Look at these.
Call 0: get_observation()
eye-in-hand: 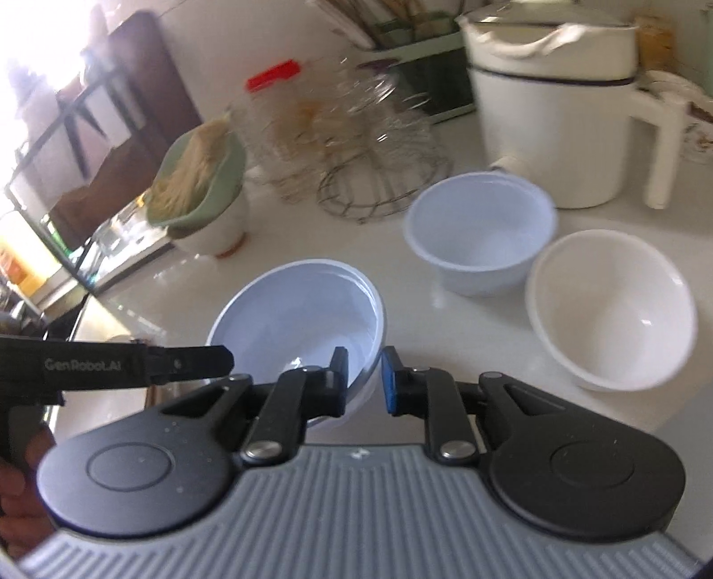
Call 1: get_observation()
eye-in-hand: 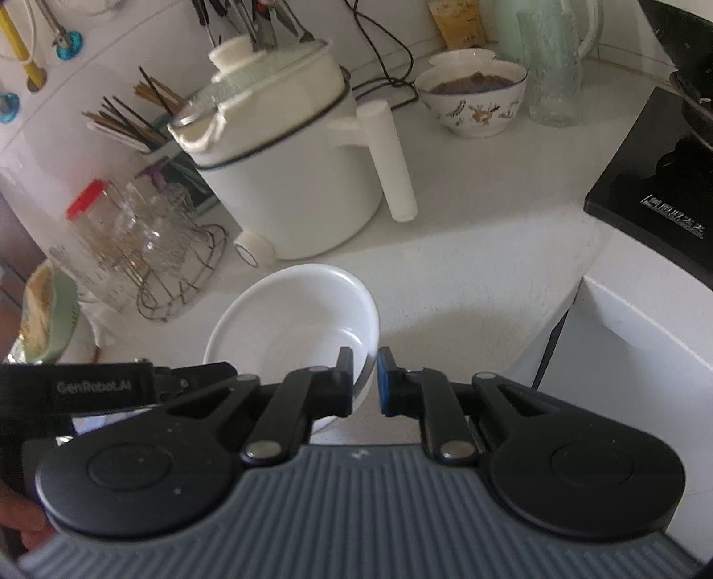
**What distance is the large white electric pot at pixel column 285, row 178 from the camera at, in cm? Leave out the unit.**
26.0

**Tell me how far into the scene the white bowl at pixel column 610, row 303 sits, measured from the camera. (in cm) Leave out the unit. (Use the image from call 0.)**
19.8

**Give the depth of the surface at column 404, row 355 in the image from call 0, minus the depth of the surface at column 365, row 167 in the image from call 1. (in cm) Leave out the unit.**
-6.9

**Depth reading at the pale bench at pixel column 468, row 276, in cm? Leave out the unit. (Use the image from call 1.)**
26.0

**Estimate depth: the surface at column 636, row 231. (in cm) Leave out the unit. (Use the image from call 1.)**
21.7

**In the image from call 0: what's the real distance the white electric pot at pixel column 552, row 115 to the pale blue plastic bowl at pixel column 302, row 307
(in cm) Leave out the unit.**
23.8

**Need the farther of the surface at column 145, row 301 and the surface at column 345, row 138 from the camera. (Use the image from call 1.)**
surface at column 145, row 301

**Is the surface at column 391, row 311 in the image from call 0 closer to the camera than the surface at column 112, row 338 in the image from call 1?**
yes

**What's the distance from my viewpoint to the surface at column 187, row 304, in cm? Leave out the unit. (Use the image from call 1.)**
35.8

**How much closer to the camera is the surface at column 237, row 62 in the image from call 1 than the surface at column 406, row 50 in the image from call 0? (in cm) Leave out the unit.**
14.4

